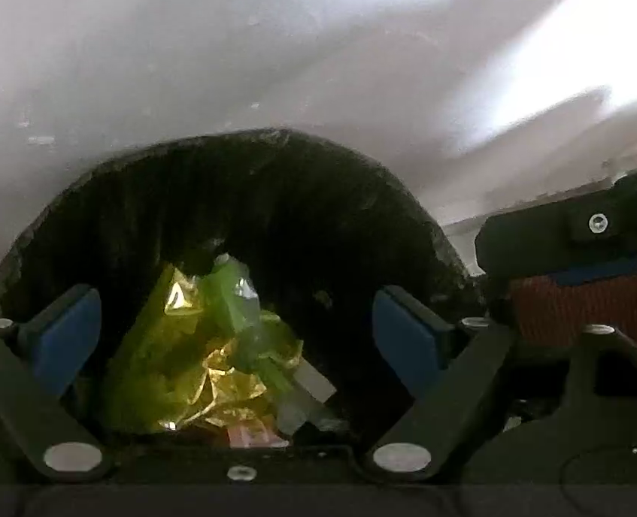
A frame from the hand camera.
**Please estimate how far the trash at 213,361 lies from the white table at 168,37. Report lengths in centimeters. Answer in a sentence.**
It's about 23.8 cm.

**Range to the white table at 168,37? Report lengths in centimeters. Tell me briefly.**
Roughly 20.1 cm.

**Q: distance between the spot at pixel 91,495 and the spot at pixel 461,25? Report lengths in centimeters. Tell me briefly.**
Around 27.5 cm.

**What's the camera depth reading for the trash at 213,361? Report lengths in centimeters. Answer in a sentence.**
The trash at 213,361 sits about 37.9 cm away.

